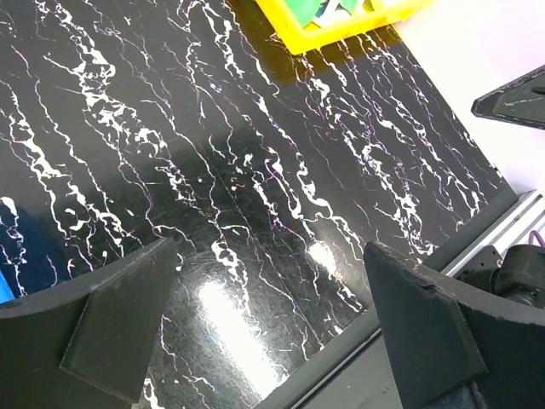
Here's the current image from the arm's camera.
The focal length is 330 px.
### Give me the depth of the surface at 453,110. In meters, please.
0.689 m

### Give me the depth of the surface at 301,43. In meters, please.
0.561 m

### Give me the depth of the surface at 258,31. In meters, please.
0.587 m

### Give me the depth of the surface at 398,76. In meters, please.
0.666 m

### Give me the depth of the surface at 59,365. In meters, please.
0.071 m

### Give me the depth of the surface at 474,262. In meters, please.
0.576 m

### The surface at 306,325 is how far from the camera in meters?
0.458 m

